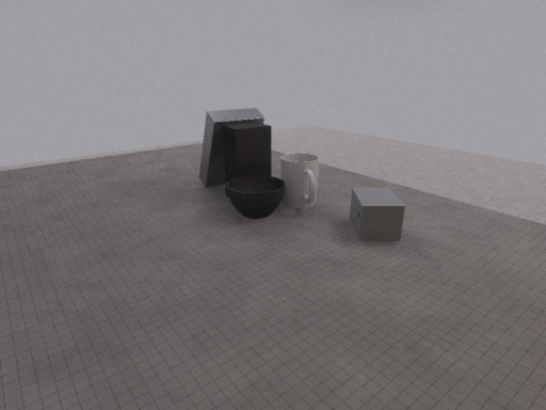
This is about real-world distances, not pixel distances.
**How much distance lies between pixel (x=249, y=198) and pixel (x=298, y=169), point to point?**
Roughly 0.11 metres.

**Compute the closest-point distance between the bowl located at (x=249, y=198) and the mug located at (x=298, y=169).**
Roughly 0.01 metres.

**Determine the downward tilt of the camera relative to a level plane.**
Roughly 21 deg.

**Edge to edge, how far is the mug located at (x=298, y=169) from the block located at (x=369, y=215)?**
Roughly 0.06 metres.

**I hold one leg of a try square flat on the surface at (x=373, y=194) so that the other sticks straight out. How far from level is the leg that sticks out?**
Roughly 90 deg.

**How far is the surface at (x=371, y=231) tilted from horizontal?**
Roughly 90 deg.

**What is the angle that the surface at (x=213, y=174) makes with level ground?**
Roughly 65 deg.

